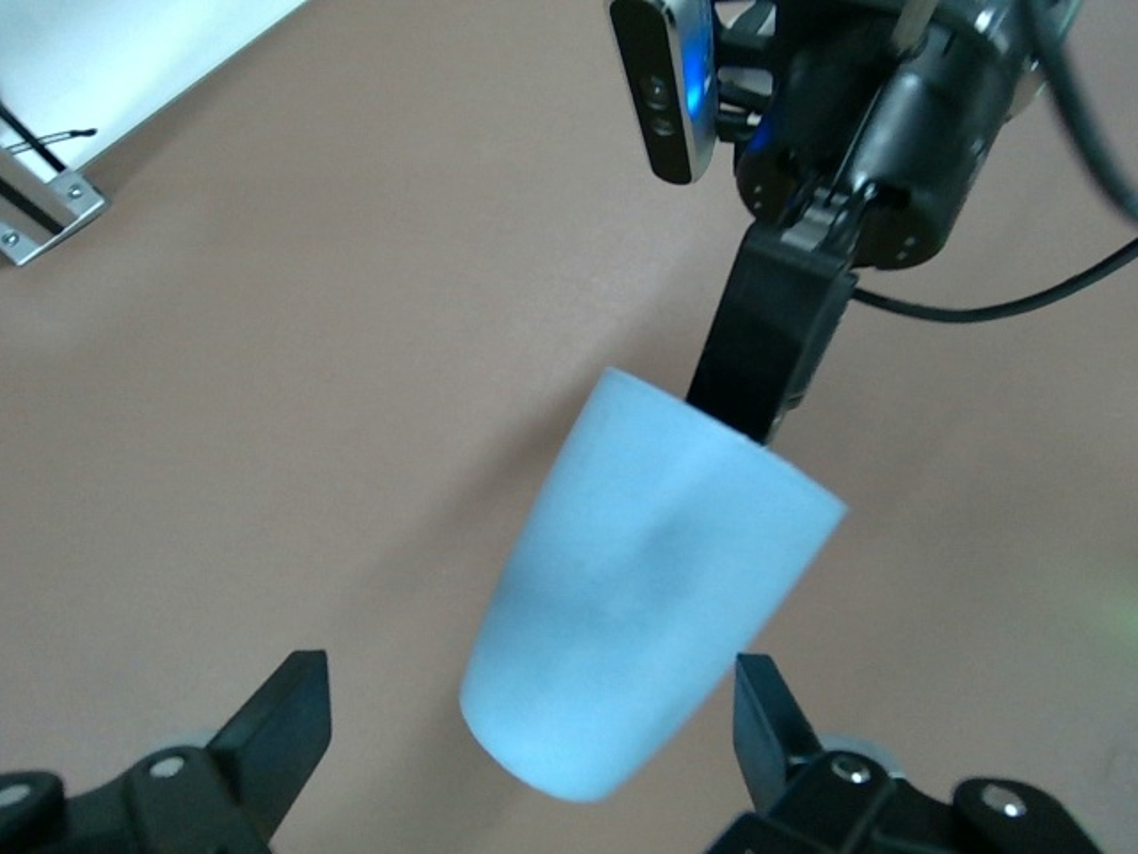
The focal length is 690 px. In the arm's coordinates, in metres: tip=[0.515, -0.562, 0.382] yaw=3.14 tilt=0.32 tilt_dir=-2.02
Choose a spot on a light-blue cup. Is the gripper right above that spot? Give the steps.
Light-blue cup: pixel (669, 534)
Where the gripper would land: (526, 685)
Offset right in the image ≈ 0.032 m
Offset up in the image ≈ 0.037 m
Image right, in the arm's axes = (cos(yaw), sin(yaw)) = (cos(3.14), sin(3.14)) = (-1.000, 0.002)
Image up, in the arm's axes = (-sin(yaw), cos(yaw)) = (-0.002, -1.000)
Move = offset right × image right + offset up × image up = 0.032 × (-1.000, 0.002) + 0.037 × (-0.002, -1.000) = (-0.032, -0.037) m
Target = tip + move = (0.515, -0.562) + (-0.032, -0.037) = (0.483, -0.599) m
Distance to move = √((-0.032)² + (-0.037)²) = 0.049 m
Lined up (within 0.02 m)? 0.049 ≥ 0.02, so no
